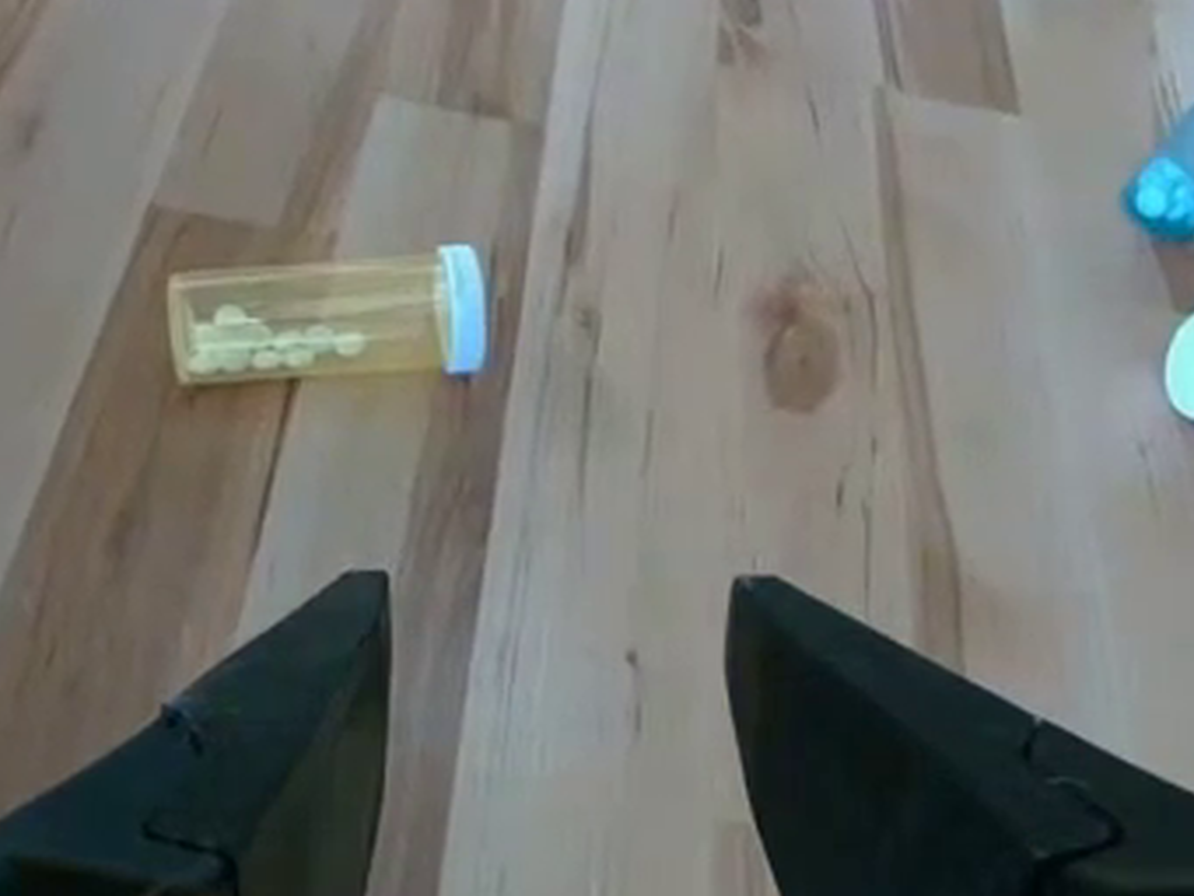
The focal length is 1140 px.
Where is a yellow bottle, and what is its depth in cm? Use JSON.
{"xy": [334, 316], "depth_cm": 24.9}
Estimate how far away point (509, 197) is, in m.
0.280
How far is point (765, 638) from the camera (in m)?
0.095
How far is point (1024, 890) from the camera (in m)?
0.061
